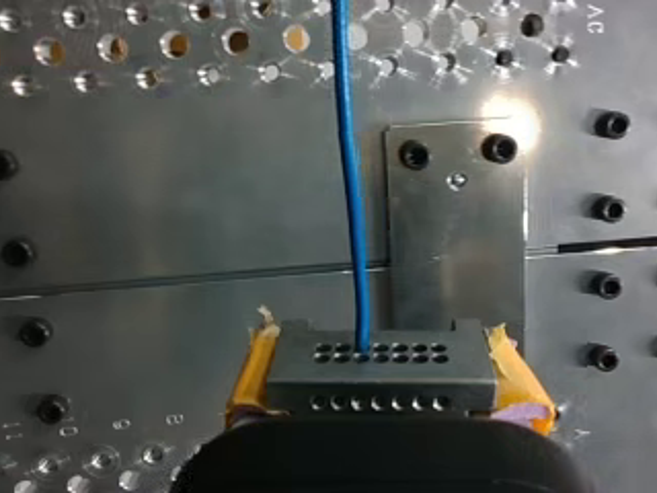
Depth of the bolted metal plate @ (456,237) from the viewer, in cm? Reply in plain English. Measured from the camera, the bolted metal plate @ (456,237) is 22.2 centimetres away.
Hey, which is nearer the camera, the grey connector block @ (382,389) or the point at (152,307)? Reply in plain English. Weighing the grey connector block @ (382,389) against the point at (152,307) for camera distance, the nearer is the grey connector block @ (382,389).
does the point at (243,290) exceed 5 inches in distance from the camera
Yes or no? yes
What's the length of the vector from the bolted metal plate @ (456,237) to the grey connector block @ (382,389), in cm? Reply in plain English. The estimated distance from the grey connector block @ (382,389) to the bolted metal plate @ (456,237) is 12.5 centimetres.
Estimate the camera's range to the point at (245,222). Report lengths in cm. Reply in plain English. The distance from the camera to the point at (245,222) is 22.3 centimetres.
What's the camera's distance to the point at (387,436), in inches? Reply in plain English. From the viewpoint of this photo, the point at (387,436) is 3.1 inches away.
